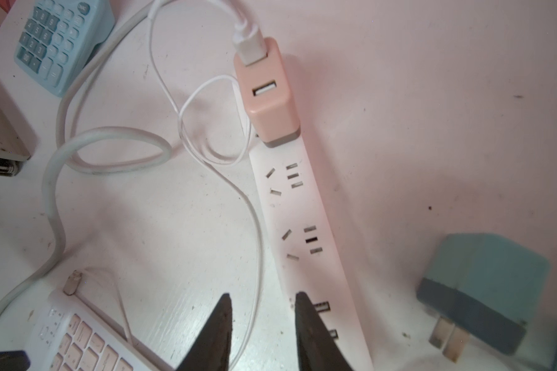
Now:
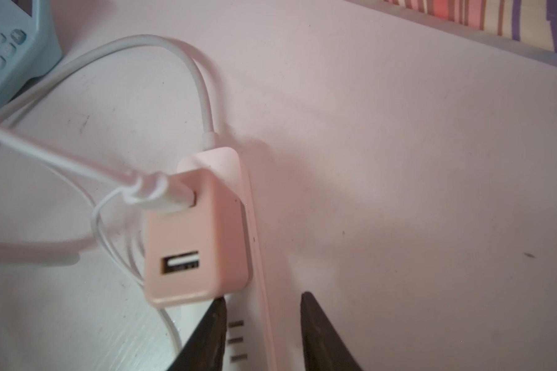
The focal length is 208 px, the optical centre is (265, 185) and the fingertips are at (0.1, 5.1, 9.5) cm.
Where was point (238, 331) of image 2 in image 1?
[297, 167]
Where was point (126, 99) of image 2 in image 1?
[175, 45]
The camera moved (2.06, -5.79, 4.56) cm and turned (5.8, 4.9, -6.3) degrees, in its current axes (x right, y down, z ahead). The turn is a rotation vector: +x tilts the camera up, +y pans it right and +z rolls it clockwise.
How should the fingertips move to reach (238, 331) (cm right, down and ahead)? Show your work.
Match in image 1: (297, 167)
Lens distortion: small
Corrected for the turn = (297, 167) rotated by (-5.8, -4.9, 6.3) degrees = (280, 191)
Disparity in y = 191 - 331 = -140 px
Pixels from centre = 191 - 185 = 6 px
Depth = (focal length × move down - pixels from centre × move ahead) / disparity = (208 × (-5.79) - 6 × 4.56) / (-140) = (-1204.32 - 27.36) / (-140) = -1231.68 / (-140) = 8.8 cm
Right of the camera ≈ -1.1 cm
Down from the camera ≈ 5.8 cm
From the fingertips = (right, down, depth) - fingertips = (-1.1, 5.8, 8.8) - (0.1, 5.1, 9.5) = (-1.2, 0.7, -0.7) cm
If I closed now, would that point be between the fingertips? yes
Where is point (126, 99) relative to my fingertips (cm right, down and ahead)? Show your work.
Match in image 1: (175, 45)
Lens distortion: small
Corrected for the turn = (175, 45) rotated by (-5.8, -4.9, 6.3) degrees = (174, 60)
Disparity in x = 174 - 126 = 48 px
Pixels from centre = 174 - 265 = -91 px
Depth = (focal length × move right - pixels from centre × move ahead) / disparity = (208 × 2.06 - (-91) × 4.56) / 48 = (428.48 - (-414.96)) / 48 = 843.44 / 48 = 17.6 cm
Right of the camera ≈ -11.7 cm
Down from the camera ≈ -6.8 cm
From the fingertips = (right, down, depth) - fingertips = (-11.7, -6.8, 17.6) - (0.1, 5.1, 9.5) = (-11.8, -11.9, 8.1) cm
If I closed now, would that point be between the fingertips? no
